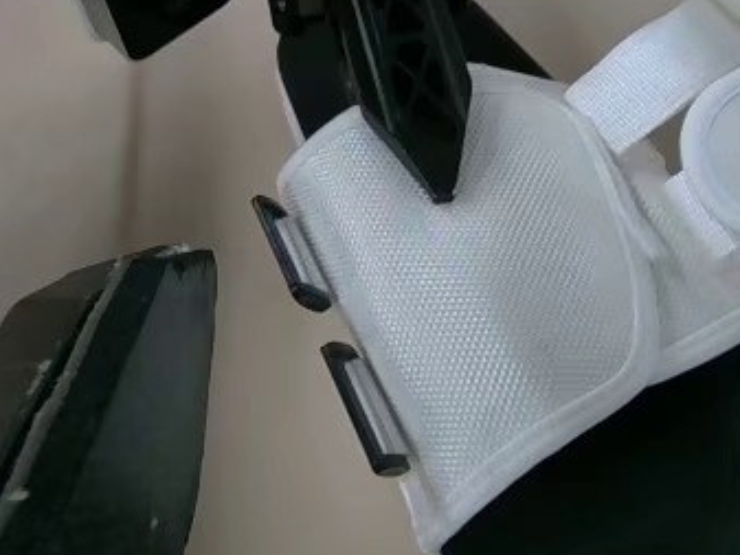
Measured in 3D, the distance from point 165,536 to point 582,387 is 11.8 centimeters.
Measured in 3D, the distance from point 536,108 to point 464,409 is 7.7 centimeters.
Measured in 3D, the distance from point 460,165 to point 569,369 is 5.4 centimeters.
Along the camera's viewing axis, point 536,108 is 20.9 centimeters out.
In camera coordinates, point 464,409 has a depth of 18.5 centimeters.
